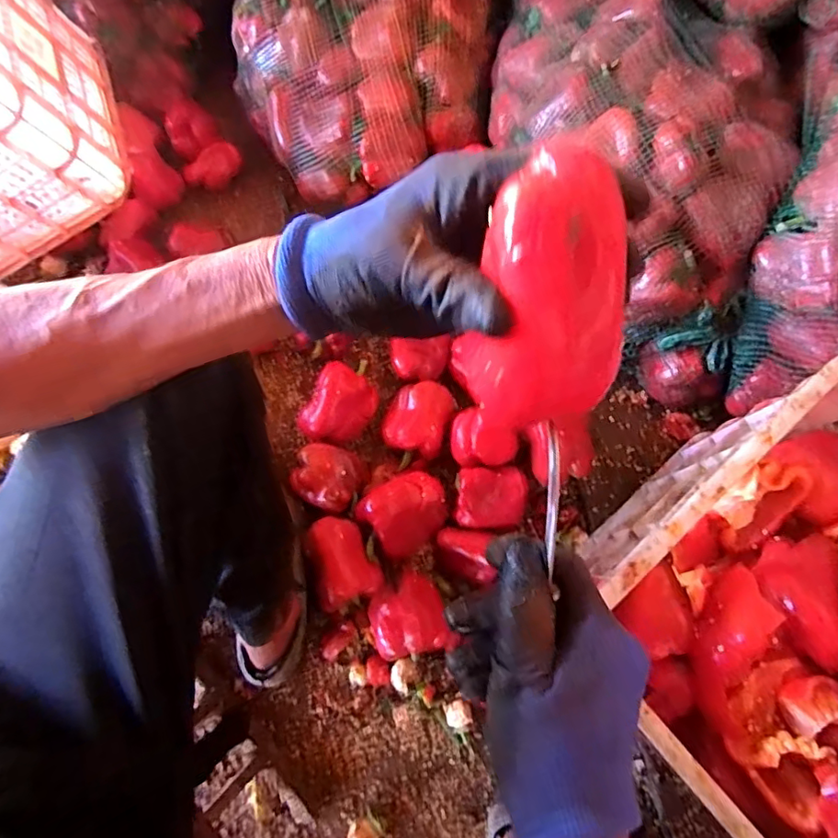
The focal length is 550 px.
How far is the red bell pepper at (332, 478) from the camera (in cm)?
79.4
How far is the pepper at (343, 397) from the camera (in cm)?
81.2
